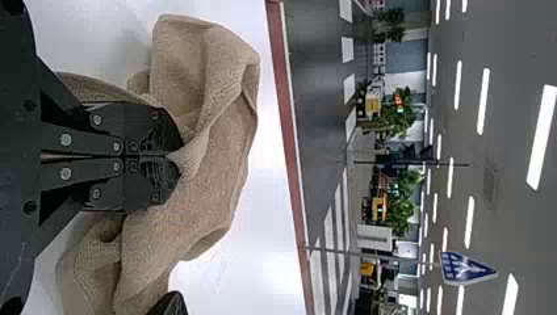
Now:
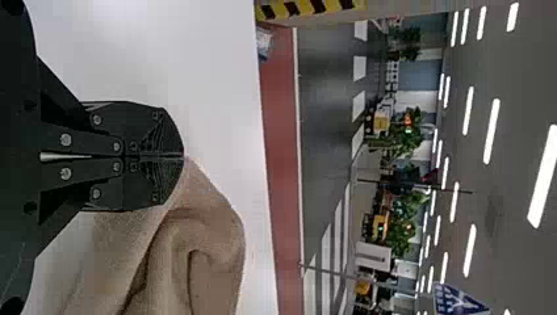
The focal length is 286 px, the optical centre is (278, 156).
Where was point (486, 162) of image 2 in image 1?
[480, 133]
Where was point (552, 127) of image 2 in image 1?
[546, 88]
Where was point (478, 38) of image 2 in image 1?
[463, 11]
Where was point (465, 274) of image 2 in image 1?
[466, 246]
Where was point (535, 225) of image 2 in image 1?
[534, 186]
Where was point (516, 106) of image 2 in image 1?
[507, 73]
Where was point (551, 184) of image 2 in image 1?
[547, 144]
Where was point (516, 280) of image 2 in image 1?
[519, 244]
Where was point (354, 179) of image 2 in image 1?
[350, 162]
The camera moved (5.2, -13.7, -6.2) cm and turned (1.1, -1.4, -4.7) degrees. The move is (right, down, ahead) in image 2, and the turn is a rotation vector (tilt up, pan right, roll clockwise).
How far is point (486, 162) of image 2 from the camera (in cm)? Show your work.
Same point in image 1: (480, 133)
Lens distortion: small
Without the rotation = (480, 133) rotated by (-1.1, 1.4, 4.7) degrees = (491, 155)
Parallax in y = 155 - 162 = -7 px, too small to triangulate
Depth: about 550.0 cm
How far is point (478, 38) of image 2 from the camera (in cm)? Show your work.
Same point in image 1: (463, 11)
Lens distortion: small
Without the rotation = (463, 11) rotated by (-1.1, 1.4, 4.7) degrees = (483, 31)
Parallax in y = 31 - 38 = -7 px, too small to triangulate
Depth: about 693.8 cm
